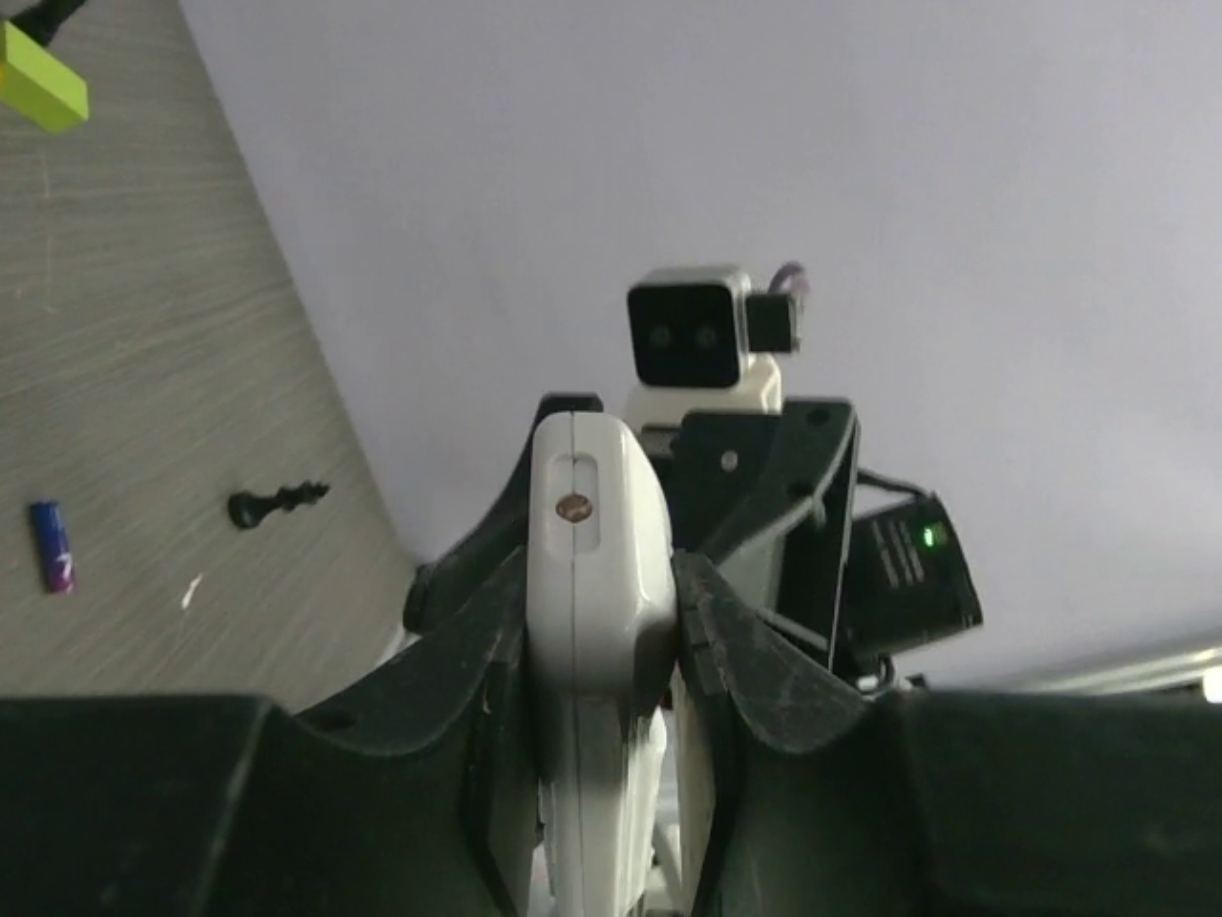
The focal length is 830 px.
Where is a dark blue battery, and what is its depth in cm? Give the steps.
Pixel: (48, 511)
Edge pixels: (43, 501), (63, 592)
Apparent size = sqrt((63 - 43)**2 + (592 - 501)**2) = 93 px
Real size ~ 4.3 cm
Depth = focal length * real size / apparent size = 830 * 4.3 / 93 = 38.4 cm
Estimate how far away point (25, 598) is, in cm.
36.4
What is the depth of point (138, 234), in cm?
50.8
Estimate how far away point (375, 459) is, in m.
0.764
